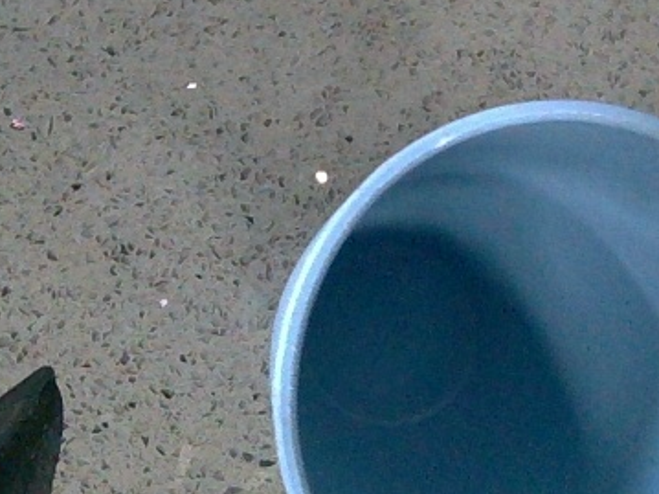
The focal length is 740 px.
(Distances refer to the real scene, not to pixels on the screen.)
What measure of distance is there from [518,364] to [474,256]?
0.029m

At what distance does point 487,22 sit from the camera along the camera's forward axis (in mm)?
207

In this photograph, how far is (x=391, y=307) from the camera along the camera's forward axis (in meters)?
0.193

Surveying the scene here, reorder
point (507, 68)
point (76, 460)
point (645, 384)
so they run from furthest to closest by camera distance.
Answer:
point (507, 68)
point (76, 460)
point (645, 384)

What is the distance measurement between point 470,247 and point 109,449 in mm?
104

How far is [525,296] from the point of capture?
182mm

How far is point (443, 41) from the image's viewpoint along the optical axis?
0.204 meters

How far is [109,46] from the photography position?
0.190 meters

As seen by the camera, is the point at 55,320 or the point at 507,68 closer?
the point at 55,320

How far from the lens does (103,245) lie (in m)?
0.185

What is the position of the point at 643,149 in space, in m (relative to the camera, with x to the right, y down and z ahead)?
(0.043, -0.013, 0.102)

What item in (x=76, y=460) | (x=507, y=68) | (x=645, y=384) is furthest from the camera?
(x=507, y=68)

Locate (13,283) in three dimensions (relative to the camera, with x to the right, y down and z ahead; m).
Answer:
(-0.080, 0.009, 0.181)

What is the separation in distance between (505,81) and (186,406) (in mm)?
123

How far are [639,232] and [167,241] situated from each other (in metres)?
0.113

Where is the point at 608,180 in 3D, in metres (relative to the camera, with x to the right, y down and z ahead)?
(0.044, -0.010, 0.116)

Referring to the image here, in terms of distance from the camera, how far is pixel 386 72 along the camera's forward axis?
200 mm

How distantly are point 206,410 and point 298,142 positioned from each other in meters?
0.073

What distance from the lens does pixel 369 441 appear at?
0.613ft

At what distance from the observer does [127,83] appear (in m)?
0.190

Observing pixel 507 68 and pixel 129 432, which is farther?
pixel 507 68

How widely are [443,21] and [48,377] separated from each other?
153 mm

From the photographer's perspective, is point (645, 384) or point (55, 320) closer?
point (645, 384)
